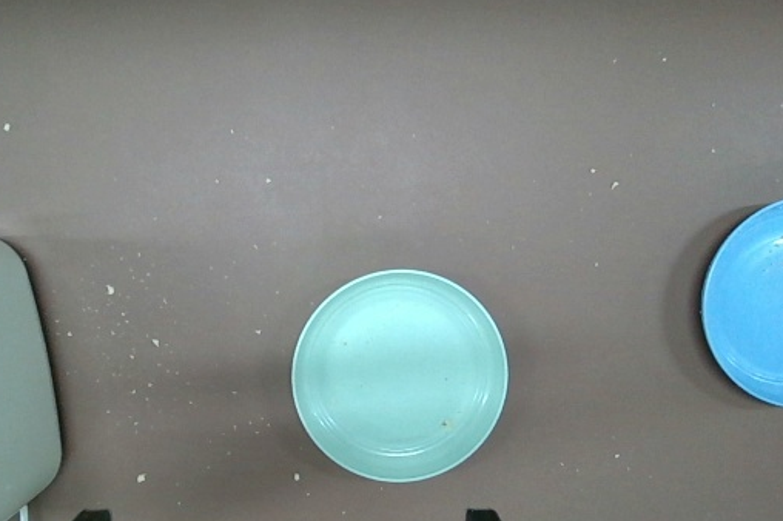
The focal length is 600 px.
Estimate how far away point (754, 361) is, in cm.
56.6
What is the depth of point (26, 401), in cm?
50.4
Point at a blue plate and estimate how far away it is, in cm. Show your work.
Position in the image: (760, 285)
Edge pixels: (759, 211), (759, 398)
Apparent span = 398 - 211 = 187 px
Real span ≈ 17.5 cm
Distance from the camera = focal length × real span / apparent span = 600 × 17.5 / 187 = 56.1 cm
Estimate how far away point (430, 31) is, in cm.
54.7
